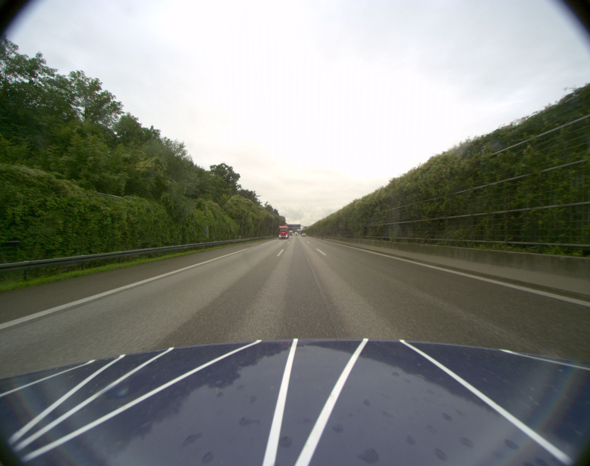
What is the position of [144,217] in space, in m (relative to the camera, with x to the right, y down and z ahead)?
(-11.10, -1.28, 15.21)

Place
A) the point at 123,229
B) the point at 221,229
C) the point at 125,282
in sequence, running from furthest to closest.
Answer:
the point at 221,229, the point at 123,229, the point at 125,282

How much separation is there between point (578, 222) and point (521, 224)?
1.25 meters

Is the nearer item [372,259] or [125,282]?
[125,282]

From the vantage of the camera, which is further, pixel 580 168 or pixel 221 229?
pixel 221 229

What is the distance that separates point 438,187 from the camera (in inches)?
378

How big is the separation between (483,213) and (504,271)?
259 cm

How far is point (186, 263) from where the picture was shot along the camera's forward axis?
1260 centimetres

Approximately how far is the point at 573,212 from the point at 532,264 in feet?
4.82

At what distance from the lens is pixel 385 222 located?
626 inches

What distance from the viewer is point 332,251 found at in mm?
18456

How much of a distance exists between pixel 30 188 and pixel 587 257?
1898 centimetres

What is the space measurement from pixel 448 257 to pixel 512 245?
1.97 metres

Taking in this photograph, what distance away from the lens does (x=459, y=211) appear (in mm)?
8610

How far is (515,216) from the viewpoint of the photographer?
631 cm

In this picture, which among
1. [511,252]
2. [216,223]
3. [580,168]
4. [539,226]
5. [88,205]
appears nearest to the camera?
[580,168]

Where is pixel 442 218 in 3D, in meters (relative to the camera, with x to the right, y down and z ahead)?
(6.86, -0.79, 9.72)

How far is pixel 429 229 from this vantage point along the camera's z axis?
10.7 m

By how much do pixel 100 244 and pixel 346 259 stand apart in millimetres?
14509

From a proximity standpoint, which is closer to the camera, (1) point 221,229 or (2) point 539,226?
(2) point 539,226

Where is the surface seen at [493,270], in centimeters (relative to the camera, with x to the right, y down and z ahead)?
(612, 108, 642)

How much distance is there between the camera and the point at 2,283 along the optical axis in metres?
8.22

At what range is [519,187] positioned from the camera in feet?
21.4
